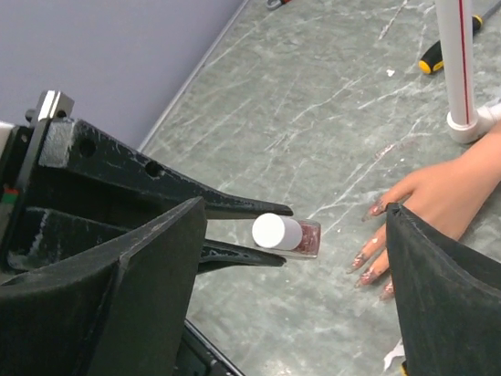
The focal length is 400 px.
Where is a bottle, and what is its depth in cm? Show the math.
Location: (286, 235)
Opposite edges: (282, 255), (289, 217)
Apparent size = sqrt((289 - 282)**2 + (255 - 217)**2) = 39 px
Actual size ~ 2.0 cm
Depth = focal length * actual size / apparent size = 400 * 2.0 / 39 = 20.5 cm
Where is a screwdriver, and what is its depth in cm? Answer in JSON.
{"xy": [431, 62], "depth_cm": 51.6}
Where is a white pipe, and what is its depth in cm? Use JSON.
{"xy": [458, 21], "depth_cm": 29.0}
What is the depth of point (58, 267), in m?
0.082
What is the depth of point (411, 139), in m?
0.510
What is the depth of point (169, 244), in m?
0.112
